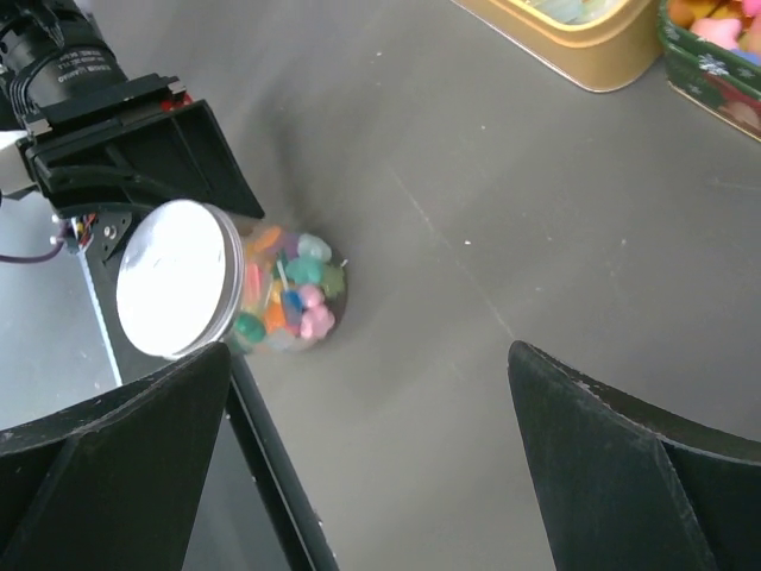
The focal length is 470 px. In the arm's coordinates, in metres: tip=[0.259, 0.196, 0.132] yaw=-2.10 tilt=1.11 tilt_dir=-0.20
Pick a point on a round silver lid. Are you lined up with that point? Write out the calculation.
Round silver lid: pixel (170, 286)
Going straight down, the gripper lands at: (495, 353)
Error right in the image ≈ -0.139 m
Error up in the image ≈ 0.034 m
Image right, in the arm's axes = (cos(yaw), sin(yaw)) = (cos(-2.10), sin(-2.10)) = (-0.505, -0.863)
Image up, in the arm's axes = (-sin(yaw), cos(yaw)) = (0.863, -0.505)
Move = error right × image right + error up × image up = -0.139 × (-0.505, -0.863) + 0.034 × (0.863, -0.505) = (0.100, 0.103) m
New position = tip + move = (0.259, 0.196) + (0.100, 0.103) = (0.359, 0.299) m
Distance to move = √(0.100² + 0.103²) = 0.144 m
Lined up (within 0.02 m)? 0.144 ≥ 0.02, so no
